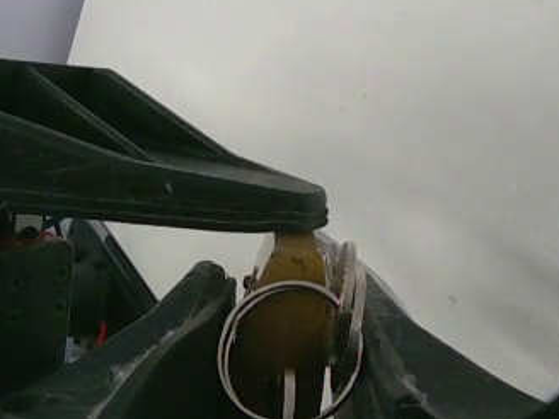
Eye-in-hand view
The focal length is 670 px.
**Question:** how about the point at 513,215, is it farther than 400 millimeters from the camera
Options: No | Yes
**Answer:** No

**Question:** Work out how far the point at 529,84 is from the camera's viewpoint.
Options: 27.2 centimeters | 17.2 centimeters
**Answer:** 27.2 centimeters

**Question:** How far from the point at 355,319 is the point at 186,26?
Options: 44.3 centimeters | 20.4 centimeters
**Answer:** 44.3 centimeters

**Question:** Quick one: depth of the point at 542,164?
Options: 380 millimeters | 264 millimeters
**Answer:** 264 millimeters

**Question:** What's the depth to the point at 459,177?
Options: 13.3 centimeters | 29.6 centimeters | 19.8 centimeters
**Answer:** 29.6 centimeters

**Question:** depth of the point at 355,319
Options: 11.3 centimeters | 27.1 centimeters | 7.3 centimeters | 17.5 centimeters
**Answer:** 11.3 centimeters

